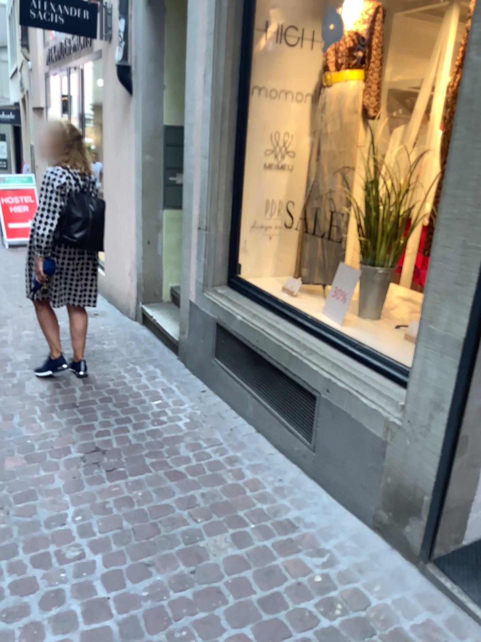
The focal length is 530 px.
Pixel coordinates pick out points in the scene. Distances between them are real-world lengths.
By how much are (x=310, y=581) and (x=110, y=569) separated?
27.8 inches

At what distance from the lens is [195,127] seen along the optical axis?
10.4 ft

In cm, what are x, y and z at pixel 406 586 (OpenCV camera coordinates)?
(57, 93, 180)

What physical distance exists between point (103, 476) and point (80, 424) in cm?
57

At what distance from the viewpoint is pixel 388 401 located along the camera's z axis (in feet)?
6.57

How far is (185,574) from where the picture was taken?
1839 millimetres

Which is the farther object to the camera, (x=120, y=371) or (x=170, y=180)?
(x=170, y=180)

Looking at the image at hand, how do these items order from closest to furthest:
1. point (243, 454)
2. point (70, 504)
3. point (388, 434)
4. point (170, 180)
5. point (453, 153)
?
point (453, 153)
point (388, 434)
point (70, 504)
point (243, 454)
point (170, 180)

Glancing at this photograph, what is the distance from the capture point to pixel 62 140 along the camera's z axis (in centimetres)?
313

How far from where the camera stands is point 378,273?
9.00 feet

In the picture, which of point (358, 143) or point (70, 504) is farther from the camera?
point (358, 143)

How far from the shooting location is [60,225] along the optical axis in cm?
315

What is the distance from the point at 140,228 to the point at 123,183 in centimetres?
51

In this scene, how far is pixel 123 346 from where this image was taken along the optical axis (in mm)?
4168

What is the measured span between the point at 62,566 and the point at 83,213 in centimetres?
200

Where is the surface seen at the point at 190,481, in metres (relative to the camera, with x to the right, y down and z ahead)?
(-0.23, 0.77, 2.41)

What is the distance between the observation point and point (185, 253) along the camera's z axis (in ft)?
12.0

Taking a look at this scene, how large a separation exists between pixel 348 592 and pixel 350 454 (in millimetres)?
543

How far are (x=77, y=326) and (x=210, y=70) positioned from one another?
1797mm

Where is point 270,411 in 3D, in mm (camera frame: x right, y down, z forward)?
(164, 513, 2773)

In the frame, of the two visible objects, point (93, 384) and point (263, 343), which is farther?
point (93, 384)

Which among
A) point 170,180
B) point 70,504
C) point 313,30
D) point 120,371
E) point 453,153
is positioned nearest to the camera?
point 453,153

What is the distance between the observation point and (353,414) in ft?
7.01
